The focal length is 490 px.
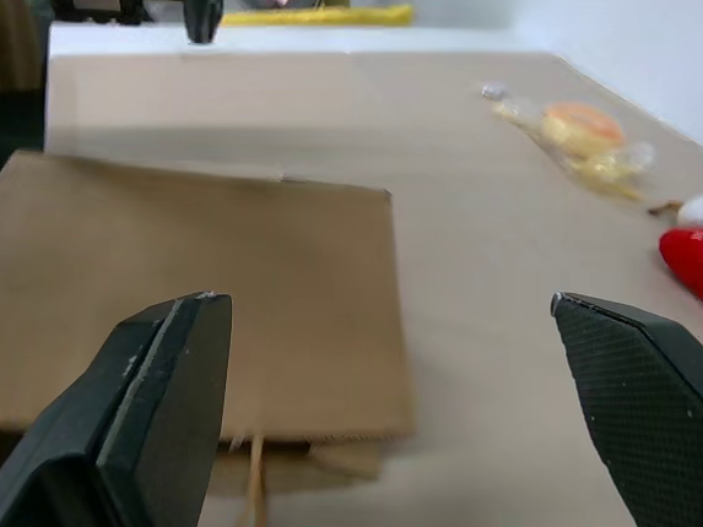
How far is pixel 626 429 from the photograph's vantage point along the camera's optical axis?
0.08 metres

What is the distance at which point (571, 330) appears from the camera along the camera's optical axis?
0.318 feet

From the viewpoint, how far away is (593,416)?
89mm

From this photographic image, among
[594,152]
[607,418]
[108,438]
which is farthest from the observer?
[594,152]

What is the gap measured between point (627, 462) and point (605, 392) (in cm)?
1.1

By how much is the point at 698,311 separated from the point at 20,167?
45.7cm

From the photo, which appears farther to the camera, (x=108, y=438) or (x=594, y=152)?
(x=594, y=152)

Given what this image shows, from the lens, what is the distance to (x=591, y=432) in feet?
0.29

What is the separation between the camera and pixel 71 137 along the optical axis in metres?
0.44

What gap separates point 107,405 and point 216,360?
0.03 m

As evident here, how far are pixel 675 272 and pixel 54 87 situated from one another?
61.9cm

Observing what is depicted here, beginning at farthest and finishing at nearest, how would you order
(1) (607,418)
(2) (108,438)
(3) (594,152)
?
(3) (594,152) → (1) (607,418) → (2) (108,438)

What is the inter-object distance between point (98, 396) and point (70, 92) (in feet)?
1.79

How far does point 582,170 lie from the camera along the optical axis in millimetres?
510

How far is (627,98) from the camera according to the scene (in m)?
0.71

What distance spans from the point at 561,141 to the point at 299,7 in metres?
0.56

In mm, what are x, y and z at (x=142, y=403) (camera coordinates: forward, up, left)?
(60, -18, 26)

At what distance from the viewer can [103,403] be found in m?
0.06

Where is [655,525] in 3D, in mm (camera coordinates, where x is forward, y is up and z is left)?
(71, -38, -44)

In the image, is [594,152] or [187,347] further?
[594,152]

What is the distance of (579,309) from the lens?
93mm

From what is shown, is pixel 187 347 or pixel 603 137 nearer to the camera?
pixel 187 347

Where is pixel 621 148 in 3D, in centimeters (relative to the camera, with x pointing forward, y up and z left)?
(50.4, 11.9, -28.0)
